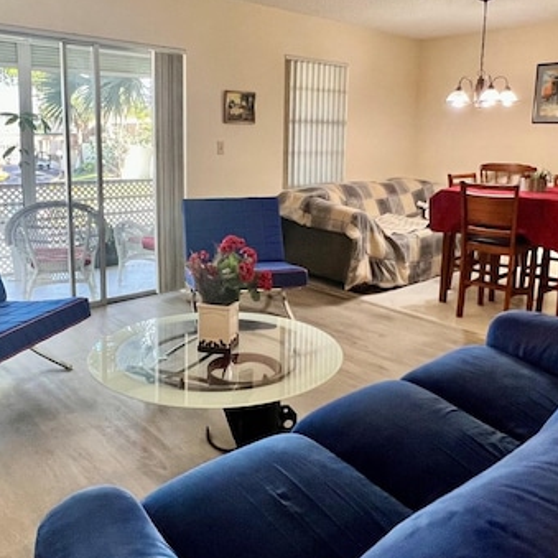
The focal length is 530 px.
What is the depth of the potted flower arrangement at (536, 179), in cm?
393.8
